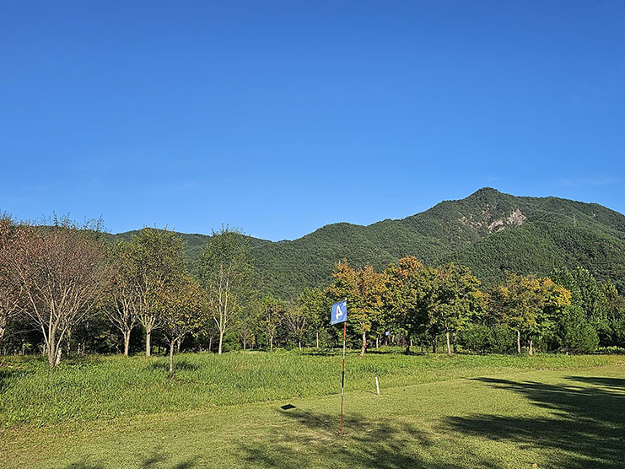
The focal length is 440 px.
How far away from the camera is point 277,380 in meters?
25.5

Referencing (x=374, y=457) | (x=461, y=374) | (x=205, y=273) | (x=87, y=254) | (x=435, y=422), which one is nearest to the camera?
(x=374, y=457)

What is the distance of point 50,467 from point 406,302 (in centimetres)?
4859

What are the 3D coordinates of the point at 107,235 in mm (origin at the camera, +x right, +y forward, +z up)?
(-28642, 62445, -209)

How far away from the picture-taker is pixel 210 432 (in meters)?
13.5

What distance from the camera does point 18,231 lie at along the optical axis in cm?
3450

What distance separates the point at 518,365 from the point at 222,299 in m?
40.3

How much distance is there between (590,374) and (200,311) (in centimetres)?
3021

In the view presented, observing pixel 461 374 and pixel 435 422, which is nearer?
pixel 435 422

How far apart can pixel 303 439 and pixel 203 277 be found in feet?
179

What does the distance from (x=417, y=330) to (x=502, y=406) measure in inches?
1504

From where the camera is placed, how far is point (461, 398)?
63.8ft

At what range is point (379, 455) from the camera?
1018 centimetres

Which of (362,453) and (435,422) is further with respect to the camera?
(435,422)

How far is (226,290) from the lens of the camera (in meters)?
62.0

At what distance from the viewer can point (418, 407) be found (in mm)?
17010

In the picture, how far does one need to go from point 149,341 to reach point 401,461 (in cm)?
4422

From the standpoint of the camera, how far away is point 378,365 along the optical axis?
34.0 metres

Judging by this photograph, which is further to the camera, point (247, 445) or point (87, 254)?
point (87, 254)

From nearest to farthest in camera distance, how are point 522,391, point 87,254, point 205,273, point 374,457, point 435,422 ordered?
point 374,457
point 435,422
point 522,391
point 87,254
point 205,273

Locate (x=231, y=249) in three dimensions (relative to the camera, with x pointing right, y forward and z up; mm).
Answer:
(-11452, 62944, -2122)

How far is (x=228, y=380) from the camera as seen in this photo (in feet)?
81.9

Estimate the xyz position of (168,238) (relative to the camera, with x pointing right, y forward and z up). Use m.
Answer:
(-16.95, 52.41, -0.47)
